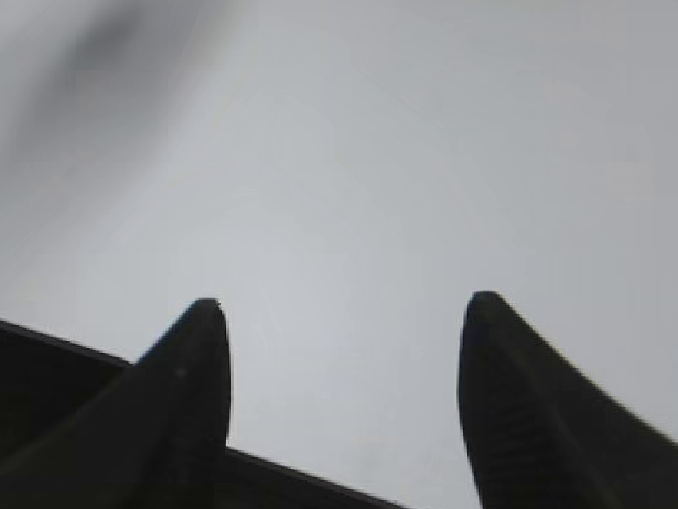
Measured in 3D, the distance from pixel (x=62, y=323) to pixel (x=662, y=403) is 11.8 inches.
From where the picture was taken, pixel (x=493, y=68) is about 17.7 inches away.
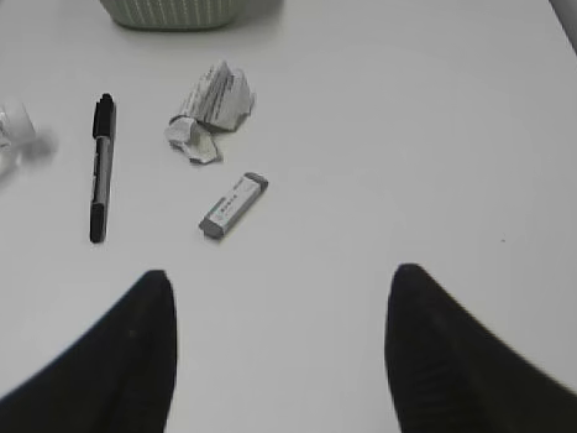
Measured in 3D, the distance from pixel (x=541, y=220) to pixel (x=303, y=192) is 6.5 inches.
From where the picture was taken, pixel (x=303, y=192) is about 17.1 inches away.
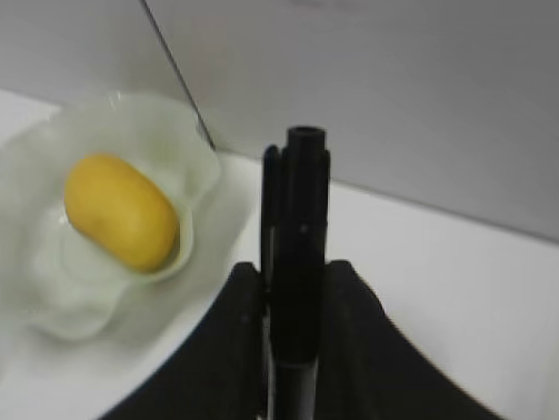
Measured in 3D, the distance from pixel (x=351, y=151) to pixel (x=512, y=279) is 5.6 inches.
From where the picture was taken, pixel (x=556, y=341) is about 13.2 inches away.
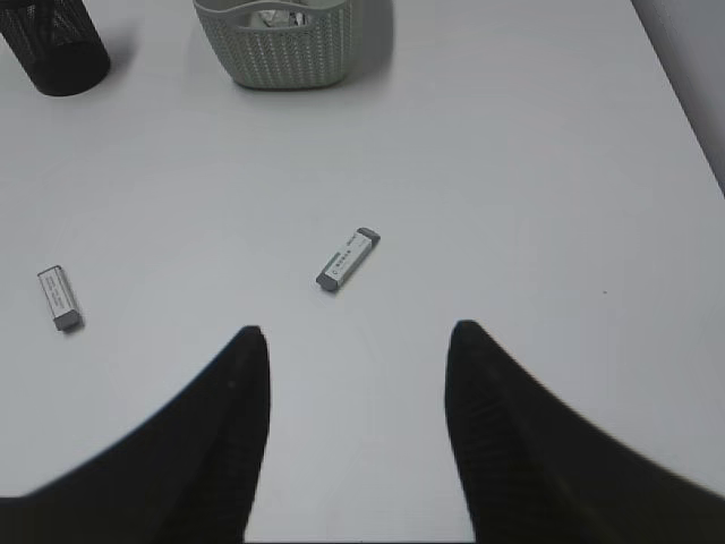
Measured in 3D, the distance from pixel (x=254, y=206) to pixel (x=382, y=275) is 4.9 inches.
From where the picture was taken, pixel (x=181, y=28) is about 23.7 inches away.
